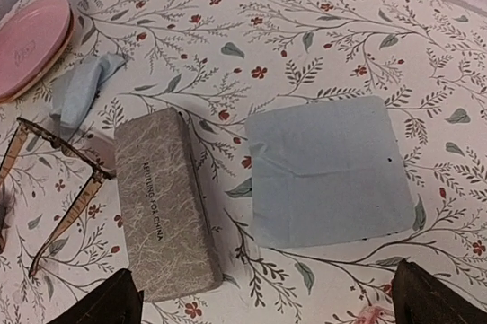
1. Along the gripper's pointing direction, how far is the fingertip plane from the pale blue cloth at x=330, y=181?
15.2 centimetres.
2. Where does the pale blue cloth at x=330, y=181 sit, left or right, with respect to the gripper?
Right, judging by the image.
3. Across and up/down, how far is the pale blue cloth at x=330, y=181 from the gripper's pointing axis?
It's 5.7 centimetres right and 6.2 centimetres down in the gripper's frame.
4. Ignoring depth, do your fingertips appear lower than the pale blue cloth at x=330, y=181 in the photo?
Yes.
